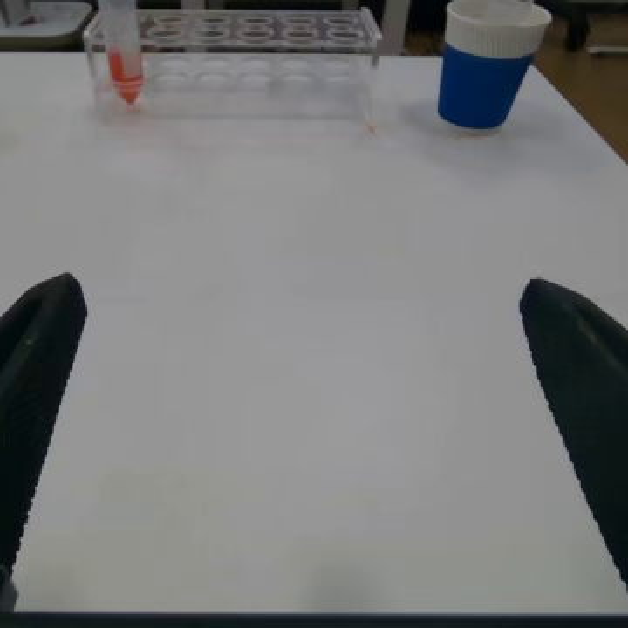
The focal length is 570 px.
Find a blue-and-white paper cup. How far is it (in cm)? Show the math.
Location: (492, 49)
Opposite edges: (444, 63), (525, 71)
Apparent size = √((525 - 444)² + (71 - 63)²) = 81 px
Real size ≈ 6.3 cm
Distance = focal length × real size / apparent size = 570 × 6.3 / 81 = 44.3 cm
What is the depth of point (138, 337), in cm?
31.2
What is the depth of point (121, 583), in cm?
21.9
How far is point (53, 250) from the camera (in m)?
0.367
